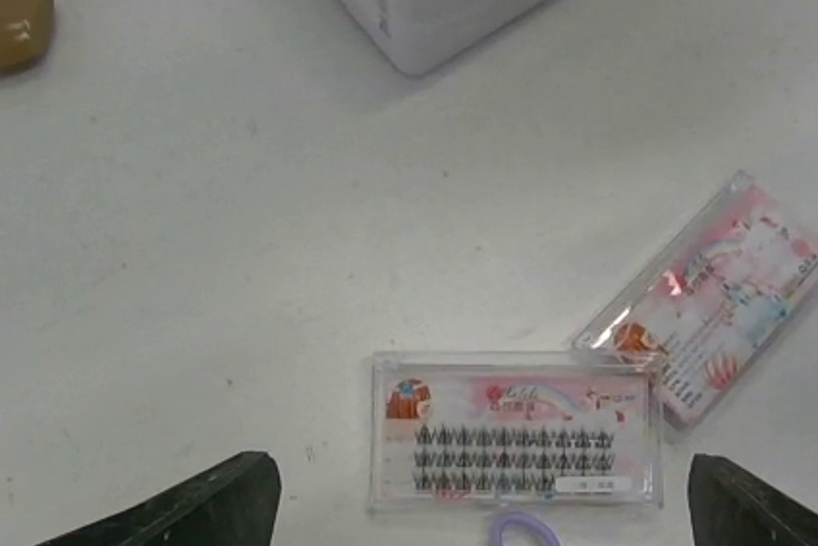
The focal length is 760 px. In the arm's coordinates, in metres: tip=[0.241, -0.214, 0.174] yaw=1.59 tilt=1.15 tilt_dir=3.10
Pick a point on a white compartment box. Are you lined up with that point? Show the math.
White compartment box: at (425, 10)
Going straight down, the gripper lands at: (439, 531)
Offset right in the image ≈ -0.014 m
Offset up in the image ≈ 0.207 m
Image right, in the arm's axes = (cos(yaw), sin(yaw)) = (cos(1.59), sin(1.59)) = (-0.019, 1.000)
Image up, in the arm's axes = (-sin(yaw), cos(yaw)) = (-1.000, -0.019)
Move = offset right × image right + offset up × image up = -0.014 × (-0.019, 1.000) + 0.207 × (-1.000, -0.019) = (-0.207, -0.018) m
Target = tip + move = (0.241, -0.214) + (-0.207, -0.018) = (0.034, -0.232) m
Length of the move = √((-0.207)² + (-0.018)²) = 0.208 m
Lined up (within 0.02 m)? 0.208 ≥ 0.02, so no
